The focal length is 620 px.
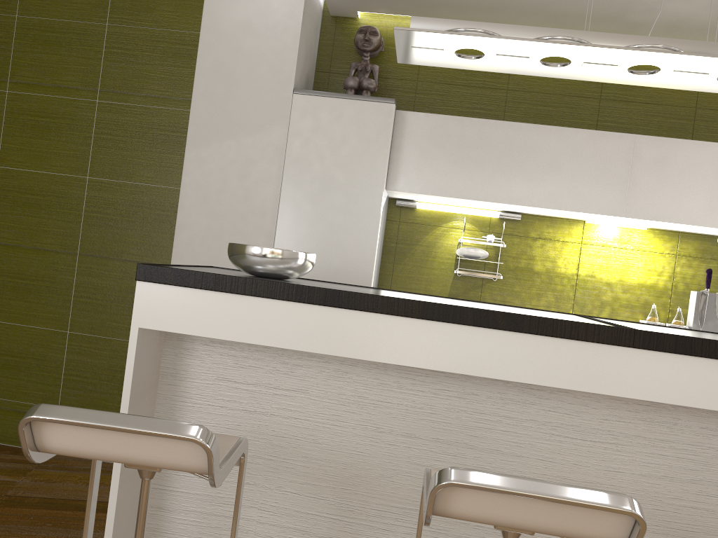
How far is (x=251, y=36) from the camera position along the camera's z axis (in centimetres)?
326

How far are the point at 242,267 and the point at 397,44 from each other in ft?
3.06

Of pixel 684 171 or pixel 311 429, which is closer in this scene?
pixel 311 429

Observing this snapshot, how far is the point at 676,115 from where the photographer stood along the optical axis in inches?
137

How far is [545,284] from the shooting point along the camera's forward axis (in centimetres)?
355

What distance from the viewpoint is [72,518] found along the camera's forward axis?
2.62 metres

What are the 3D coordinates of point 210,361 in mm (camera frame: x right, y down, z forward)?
(-499, 310, 2091)

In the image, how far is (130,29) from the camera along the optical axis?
10.9 feet

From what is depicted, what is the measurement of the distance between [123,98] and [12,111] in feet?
2.08

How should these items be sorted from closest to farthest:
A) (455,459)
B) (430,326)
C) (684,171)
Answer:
(430,326), (455,459), (684,171)

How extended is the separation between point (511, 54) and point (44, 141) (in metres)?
2.56

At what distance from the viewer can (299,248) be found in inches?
127

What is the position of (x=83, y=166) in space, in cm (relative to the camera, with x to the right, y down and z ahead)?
(-148, -55, 334)

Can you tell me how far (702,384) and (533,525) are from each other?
0.83m

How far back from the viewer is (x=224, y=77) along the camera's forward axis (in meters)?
3.27

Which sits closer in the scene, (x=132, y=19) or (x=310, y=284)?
(x=310, y=284)

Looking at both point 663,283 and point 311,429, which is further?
point 663,283

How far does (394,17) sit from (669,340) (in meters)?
2.63

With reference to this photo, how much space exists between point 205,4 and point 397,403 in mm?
2413

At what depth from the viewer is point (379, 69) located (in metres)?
3.66

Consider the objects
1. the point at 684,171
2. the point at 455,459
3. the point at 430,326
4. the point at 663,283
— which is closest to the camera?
the point at 430,326

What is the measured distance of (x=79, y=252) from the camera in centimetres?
334

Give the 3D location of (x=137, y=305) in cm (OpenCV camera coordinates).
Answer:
(-68, 11, 190)
